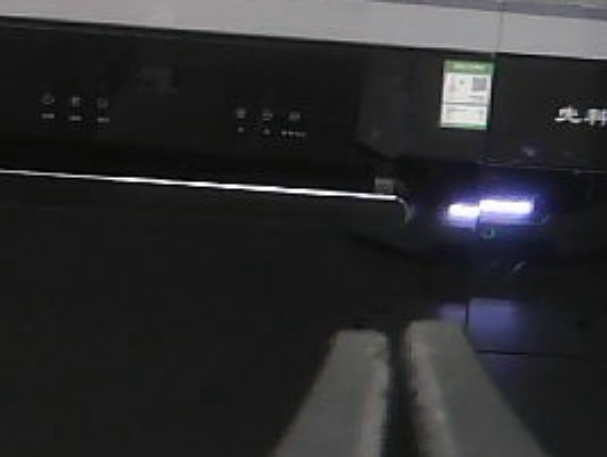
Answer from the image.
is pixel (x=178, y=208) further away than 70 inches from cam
no
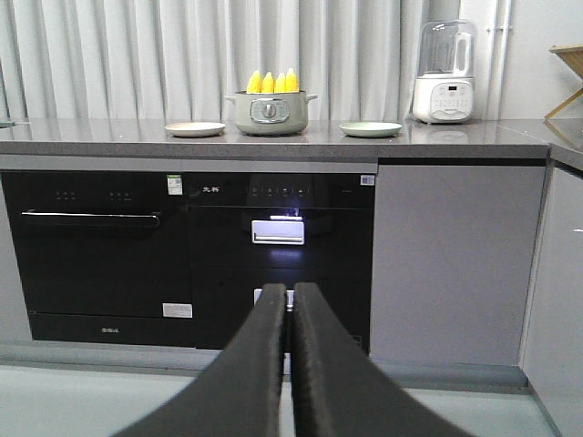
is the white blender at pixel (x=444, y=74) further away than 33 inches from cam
yes
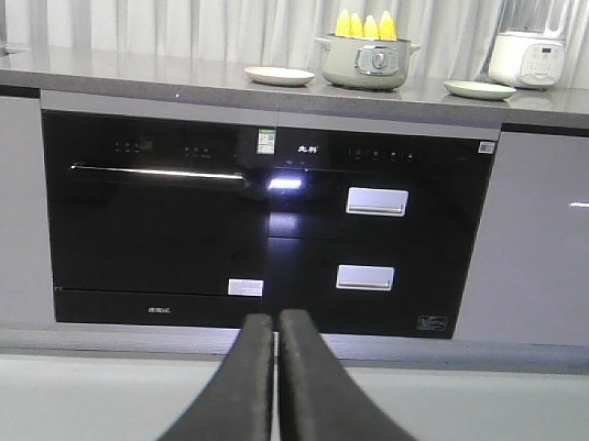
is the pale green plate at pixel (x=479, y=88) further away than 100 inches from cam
no
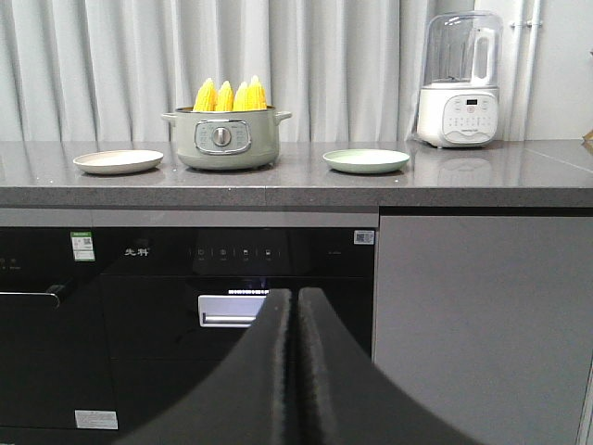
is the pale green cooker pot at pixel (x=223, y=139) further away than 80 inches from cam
no
